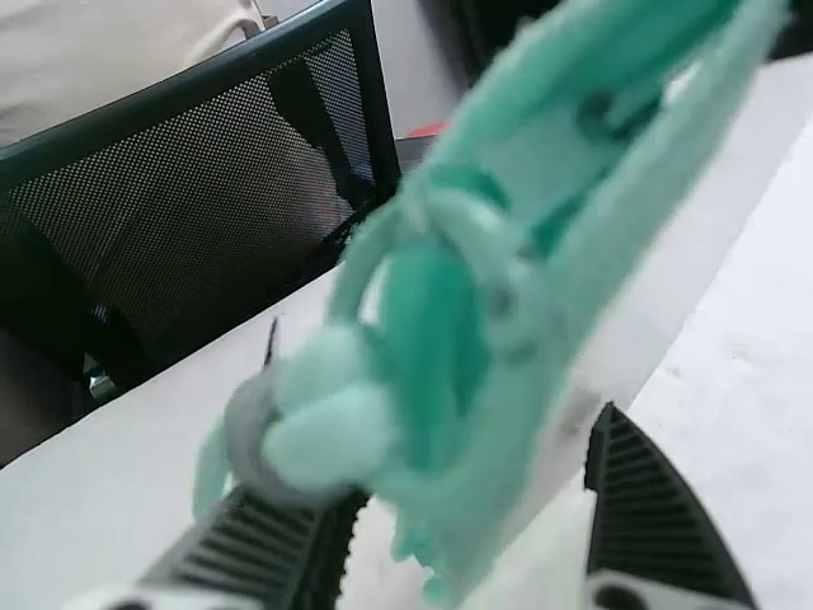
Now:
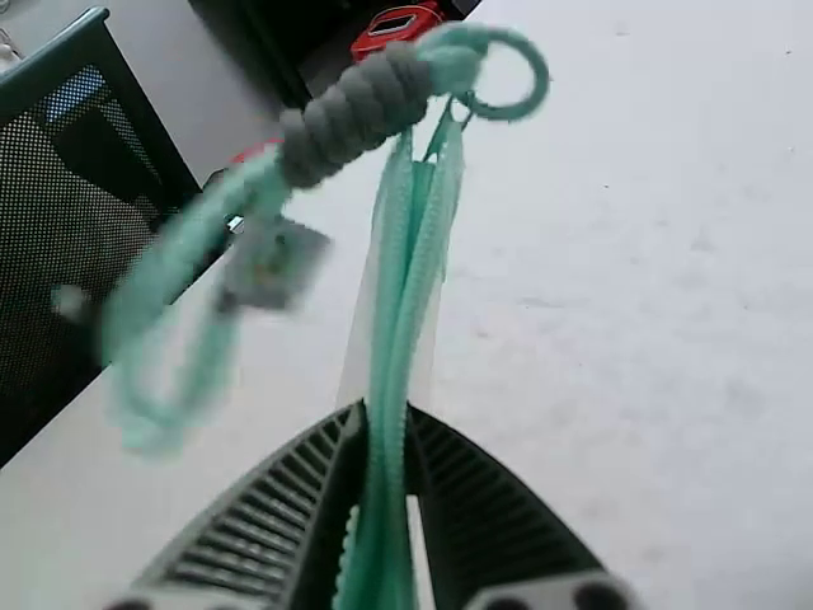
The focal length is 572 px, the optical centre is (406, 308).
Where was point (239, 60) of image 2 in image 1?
[436, 32]
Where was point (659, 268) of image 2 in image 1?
out of view
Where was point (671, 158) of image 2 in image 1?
out of view
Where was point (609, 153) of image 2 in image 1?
out of view
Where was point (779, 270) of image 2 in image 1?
out of view
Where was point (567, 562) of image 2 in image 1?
on the gripper
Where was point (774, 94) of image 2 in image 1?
out of view
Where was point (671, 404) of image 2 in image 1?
out of view
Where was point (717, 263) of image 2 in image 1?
out of view
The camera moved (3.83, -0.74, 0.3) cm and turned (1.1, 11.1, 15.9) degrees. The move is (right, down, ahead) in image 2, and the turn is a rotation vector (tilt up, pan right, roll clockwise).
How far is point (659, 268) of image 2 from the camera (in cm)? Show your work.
Same point in image 1: out of view, so can't triangulate
Estimated depth ≈ 30.4 cm
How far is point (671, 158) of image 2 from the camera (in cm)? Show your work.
Same point in image 1: out of view, so can't triangulate
Estimated depth ≈ 35.5 cm
